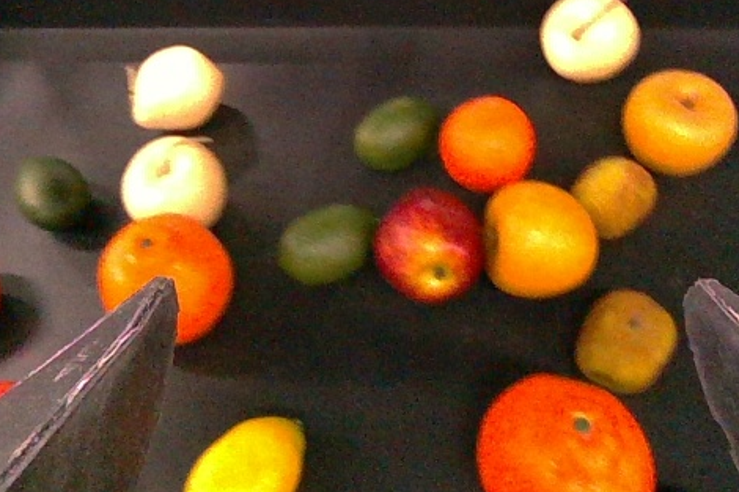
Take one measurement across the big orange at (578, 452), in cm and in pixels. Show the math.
True span ≈ 9.7 cm
Edges: (477, 452), (651, 452)
Apparent span = 651 − 477 = 174 px
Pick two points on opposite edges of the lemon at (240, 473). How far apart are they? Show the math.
True span ≈ 7.0 cm
Edges: (189, 473), (302, 473)
Apparent span = 302 − 189 = 113 px
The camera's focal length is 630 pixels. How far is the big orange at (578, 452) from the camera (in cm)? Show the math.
Distance from the camera = focal length × true span ÷ apparent span = 630 × 9.7 ÷ 174 = 35.1 cm
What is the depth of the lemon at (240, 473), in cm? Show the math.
Distance from the camera = focal length × true span ÷ apparent span = 630 × 7.0 ÷ 113 = 39.0 cm
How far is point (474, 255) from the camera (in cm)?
45.1
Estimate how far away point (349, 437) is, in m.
0.427
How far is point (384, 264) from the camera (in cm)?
46.1
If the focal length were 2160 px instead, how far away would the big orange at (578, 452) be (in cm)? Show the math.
Distance from the camera = focal length × true span ÷ apparent span = 2160 × 9.7 ÷ 174 = 120.4 cm
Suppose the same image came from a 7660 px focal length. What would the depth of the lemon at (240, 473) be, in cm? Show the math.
Distance from the camera = focal length × true span ÷ apparent span = 7660 × 7.0 ÷ 113 = 474.5 cm
